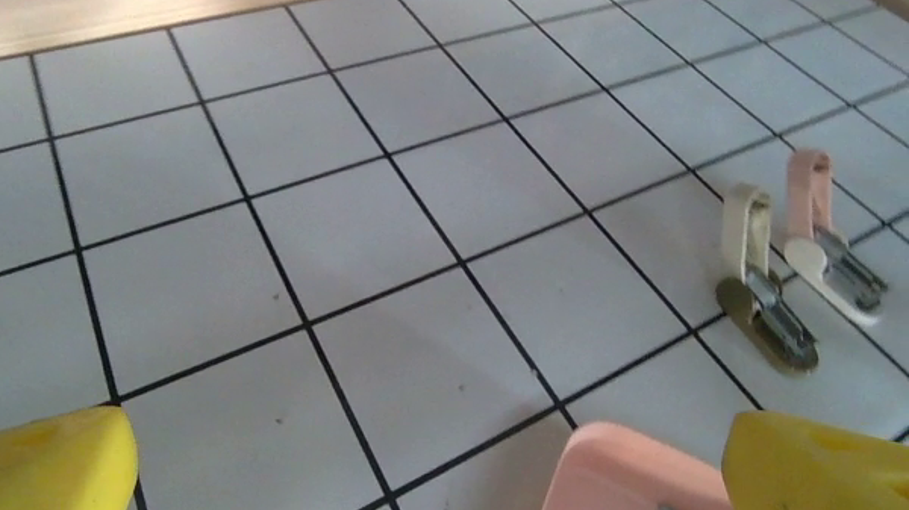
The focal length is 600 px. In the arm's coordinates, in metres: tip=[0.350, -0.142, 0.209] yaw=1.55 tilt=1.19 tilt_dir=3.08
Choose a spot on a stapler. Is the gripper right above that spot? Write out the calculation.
Stapler: pixel (770, 303)
Spot straight below the gripper: below the image
Error right in the image ≈ 0.219 m
Error up in the image ≈ 0.158 m
Image right, in the arm's axes = (cos(yaw), sin(yaw)) = (cos(1.55), sin(1.55)) = (0.021, 1.000)
Image up, in the arm's axes = (-sin(yaw), cos(yaw)) = (-1.000, 0.021)
Move = error right * image right + error up * image up = 0.219 * (0.021, 1.000) + 0.158 * (-1.000, 0.021) = (-0.153, 0.222) m
Goal = tip + move = (0.350, -0.142) + (-0.153, 0.222) = (0.197, 0.080) m
Length of the move = sqrt((-0.153)^2 + 0.222^2) = 0.270 m
Lined up (within 0.02 m)? 0.270 >= 0.02, so no
